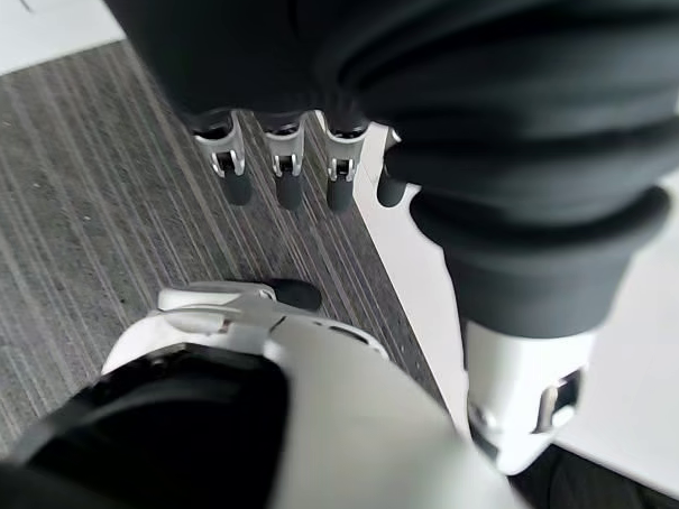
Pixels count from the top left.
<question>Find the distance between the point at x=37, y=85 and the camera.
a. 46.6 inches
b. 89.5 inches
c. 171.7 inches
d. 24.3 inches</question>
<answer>d. 24.3 inches</answer>
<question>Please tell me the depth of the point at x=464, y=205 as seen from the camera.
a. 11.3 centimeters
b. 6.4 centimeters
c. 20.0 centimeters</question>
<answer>b. 6.4 centimeters</answer>
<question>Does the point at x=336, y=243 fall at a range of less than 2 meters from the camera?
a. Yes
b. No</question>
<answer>a. Yes</answer>
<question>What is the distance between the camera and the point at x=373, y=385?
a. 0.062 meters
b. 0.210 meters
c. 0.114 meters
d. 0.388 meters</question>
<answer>c. 0.114 meters</answer>
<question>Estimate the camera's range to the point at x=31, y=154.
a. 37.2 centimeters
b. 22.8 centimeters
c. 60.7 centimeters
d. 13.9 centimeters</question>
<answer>c. 60.7 centimeters</answer>
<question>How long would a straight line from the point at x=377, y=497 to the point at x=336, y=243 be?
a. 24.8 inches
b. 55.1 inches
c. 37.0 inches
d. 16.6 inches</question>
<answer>a. 24.8 inches</answer>
